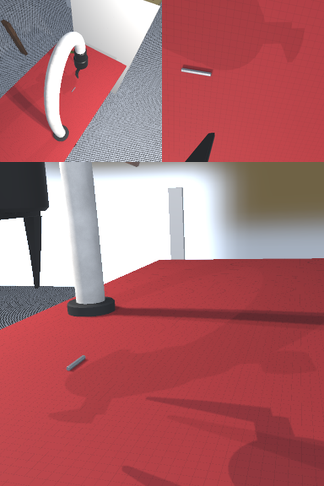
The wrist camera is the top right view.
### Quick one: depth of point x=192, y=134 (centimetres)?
Maybe 29.7cm.

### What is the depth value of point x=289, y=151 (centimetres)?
Maybe 30.5cm.

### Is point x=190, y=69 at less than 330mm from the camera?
Yes.

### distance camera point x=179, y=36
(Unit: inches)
Its depth is about 9.0in.

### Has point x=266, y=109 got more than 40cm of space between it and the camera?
No.

